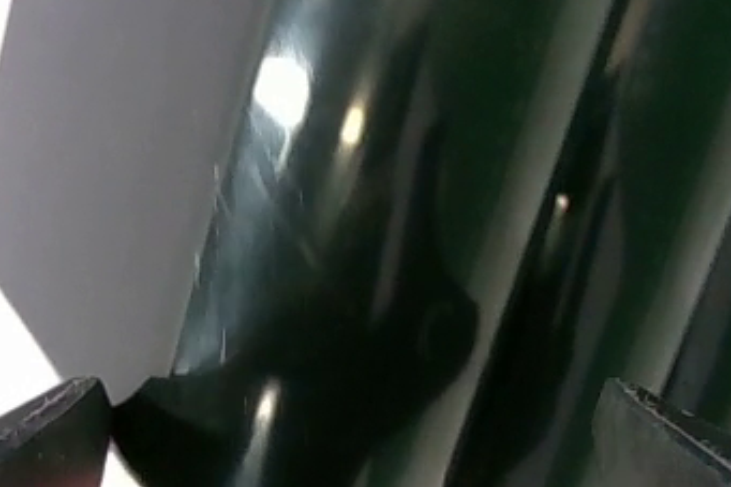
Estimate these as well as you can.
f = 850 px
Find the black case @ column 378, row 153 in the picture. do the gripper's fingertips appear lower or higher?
lower
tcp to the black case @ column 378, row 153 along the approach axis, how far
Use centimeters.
1.1 centimeters
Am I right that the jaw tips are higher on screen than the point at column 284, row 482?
yes
